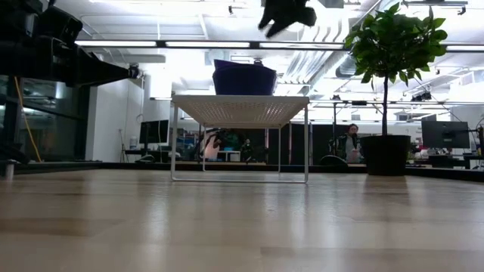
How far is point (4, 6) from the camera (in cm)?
36.9
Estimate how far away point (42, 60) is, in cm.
31.6
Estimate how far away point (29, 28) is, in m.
0.395
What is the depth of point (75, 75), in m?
0.370
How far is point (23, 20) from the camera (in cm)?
38.5
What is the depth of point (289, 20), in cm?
48.0
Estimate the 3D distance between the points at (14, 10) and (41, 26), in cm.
5.5
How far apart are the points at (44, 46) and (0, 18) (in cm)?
13.3
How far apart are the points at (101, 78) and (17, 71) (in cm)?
12.0
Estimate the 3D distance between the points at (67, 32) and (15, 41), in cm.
7.0
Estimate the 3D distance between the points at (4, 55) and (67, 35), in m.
0.089
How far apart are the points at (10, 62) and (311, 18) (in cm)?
51.7
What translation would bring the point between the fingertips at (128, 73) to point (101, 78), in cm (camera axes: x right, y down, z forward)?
-2.9, 1.6, -2.9
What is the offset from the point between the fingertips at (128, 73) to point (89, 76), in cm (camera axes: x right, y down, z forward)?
-4.3, 1.4, -3.8
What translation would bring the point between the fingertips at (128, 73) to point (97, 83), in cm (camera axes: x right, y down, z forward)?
-5.8, 1.5, 0.9
